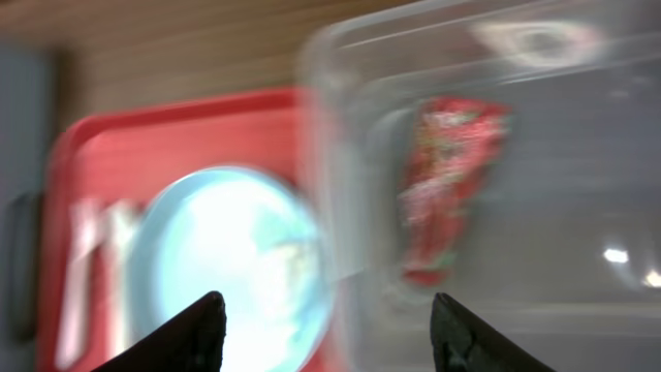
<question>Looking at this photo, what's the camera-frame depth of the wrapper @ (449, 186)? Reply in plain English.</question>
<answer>I'd say 22.8 cm.</answer>
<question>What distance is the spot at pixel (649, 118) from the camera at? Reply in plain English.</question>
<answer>Roughly 21.6 cm.</answer>
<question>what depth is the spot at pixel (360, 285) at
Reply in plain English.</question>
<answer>It's 25.4 cm away.</answer>
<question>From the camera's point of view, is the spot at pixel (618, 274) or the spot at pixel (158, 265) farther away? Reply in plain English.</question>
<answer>The spot at pixel (158, 265) is further away.</answer>
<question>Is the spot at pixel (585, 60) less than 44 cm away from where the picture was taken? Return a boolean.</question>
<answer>true</answer>
